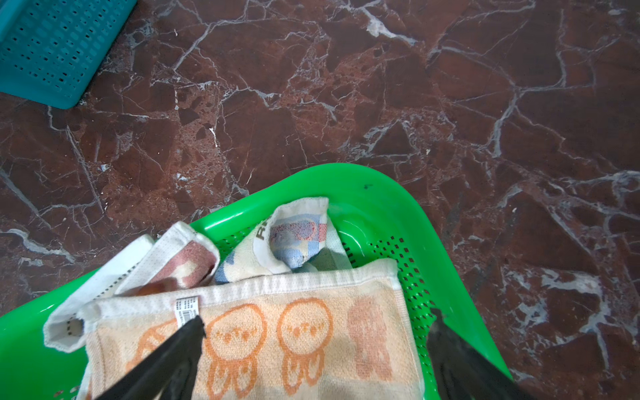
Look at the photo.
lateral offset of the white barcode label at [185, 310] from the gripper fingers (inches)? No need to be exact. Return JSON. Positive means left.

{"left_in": 4}

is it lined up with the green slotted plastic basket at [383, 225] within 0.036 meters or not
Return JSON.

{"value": false}

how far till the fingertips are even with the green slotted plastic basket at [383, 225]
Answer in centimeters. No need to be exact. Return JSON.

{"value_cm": 9}

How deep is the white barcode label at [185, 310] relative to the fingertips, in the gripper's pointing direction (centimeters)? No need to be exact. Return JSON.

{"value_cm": 5}

